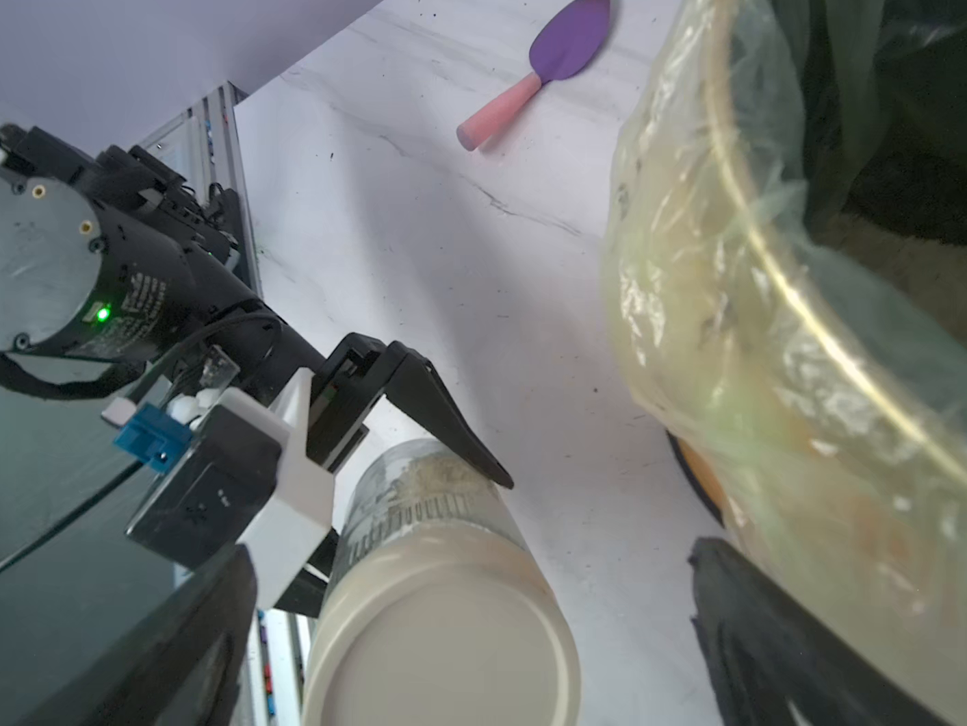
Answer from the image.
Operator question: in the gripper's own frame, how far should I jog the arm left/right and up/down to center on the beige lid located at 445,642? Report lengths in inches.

0.3 in left, 1.8 in down

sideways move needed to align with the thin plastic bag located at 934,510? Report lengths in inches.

2.6 in right

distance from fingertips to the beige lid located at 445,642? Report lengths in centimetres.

approx. 4.9 cm

